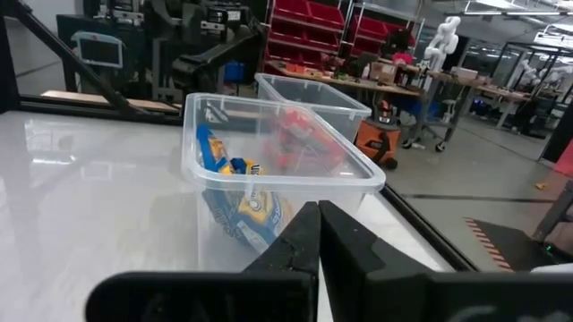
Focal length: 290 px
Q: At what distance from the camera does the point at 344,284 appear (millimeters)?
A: 71 millimeters
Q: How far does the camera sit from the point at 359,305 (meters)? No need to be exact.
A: 0.06 meters
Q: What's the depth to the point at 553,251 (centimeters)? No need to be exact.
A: 206 centimeters
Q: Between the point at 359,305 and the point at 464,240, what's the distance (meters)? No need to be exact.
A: 2.36 meters
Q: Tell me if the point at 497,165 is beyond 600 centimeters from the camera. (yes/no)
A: no
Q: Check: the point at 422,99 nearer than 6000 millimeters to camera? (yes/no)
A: yes
